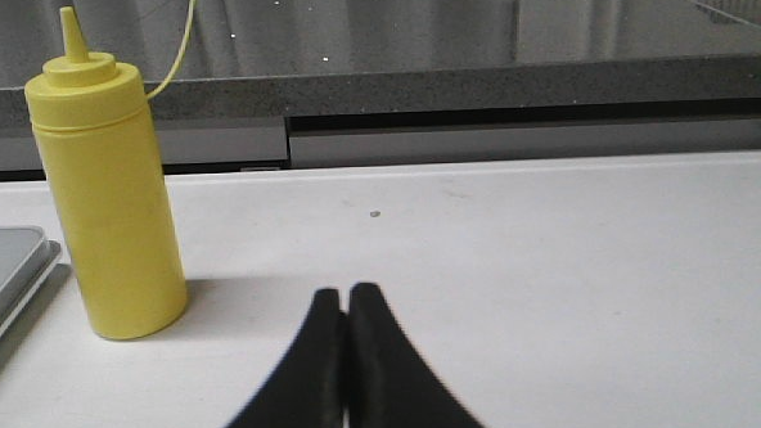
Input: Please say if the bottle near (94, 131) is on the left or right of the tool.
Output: left
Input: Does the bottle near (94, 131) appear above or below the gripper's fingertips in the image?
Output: above
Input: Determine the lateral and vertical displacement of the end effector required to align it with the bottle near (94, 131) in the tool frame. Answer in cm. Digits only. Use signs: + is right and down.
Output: [-13.8, 3.3]
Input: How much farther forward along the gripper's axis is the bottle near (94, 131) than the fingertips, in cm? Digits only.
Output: 22.2
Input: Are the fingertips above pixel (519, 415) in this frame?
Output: yes
